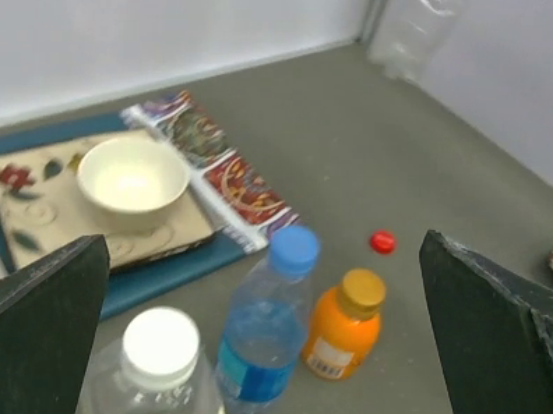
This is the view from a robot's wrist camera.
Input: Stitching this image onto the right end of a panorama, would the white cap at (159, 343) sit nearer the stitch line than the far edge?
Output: yes
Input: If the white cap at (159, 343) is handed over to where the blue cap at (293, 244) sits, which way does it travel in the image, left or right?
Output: right
